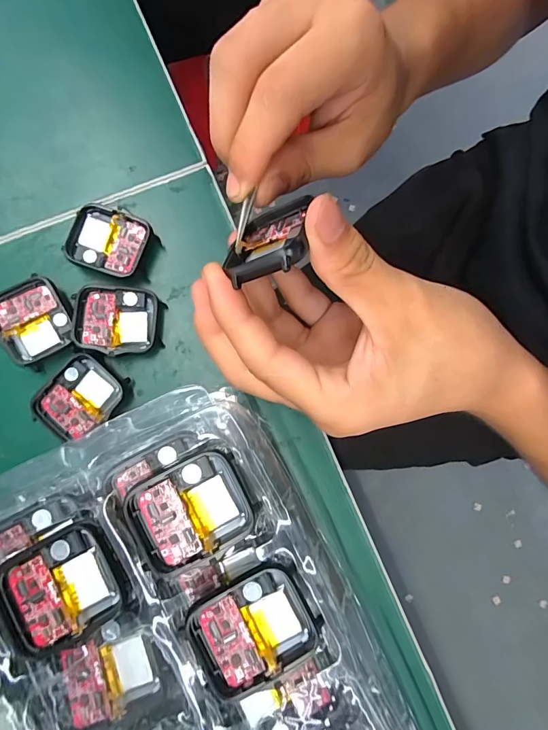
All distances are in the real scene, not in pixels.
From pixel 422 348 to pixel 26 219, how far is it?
0.234m

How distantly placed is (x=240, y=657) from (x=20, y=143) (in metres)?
0.299

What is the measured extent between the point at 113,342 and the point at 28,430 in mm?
67

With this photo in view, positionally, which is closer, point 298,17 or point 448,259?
point 298,17

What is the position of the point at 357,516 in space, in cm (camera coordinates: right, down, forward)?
(4.7, 8.5, 21.6)

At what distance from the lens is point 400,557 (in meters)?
0.944

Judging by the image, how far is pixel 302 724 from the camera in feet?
0.482

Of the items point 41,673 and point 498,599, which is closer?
point 41,673

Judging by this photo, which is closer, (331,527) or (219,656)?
(219,656)

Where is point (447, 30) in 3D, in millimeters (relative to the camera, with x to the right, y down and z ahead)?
(107, -205, 237)

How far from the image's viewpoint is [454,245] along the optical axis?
0.360 metres

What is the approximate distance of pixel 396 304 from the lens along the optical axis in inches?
6.01

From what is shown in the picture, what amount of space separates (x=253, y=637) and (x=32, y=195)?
263 mm

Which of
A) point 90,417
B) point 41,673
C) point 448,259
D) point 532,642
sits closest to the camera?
point 41,673

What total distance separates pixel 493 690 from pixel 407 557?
0.332 metres

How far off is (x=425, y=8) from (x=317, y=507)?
31.0 centimetres

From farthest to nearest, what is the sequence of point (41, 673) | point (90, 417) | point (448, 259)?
point (448, 259)
point (90, 417)
point (41, 673)

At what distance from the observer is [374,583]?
0.699 feet

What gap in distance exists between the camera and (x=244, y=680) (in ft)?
0.470

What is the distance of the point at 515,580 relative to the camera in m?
0.896

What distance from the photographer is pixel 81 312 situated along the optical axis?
21.1 centimetres

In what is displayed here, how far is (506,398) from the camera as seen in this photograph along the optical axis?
7.01 inches

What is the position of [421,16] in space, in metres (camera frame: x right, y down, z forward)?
(0.089, -0.211, 0.233)
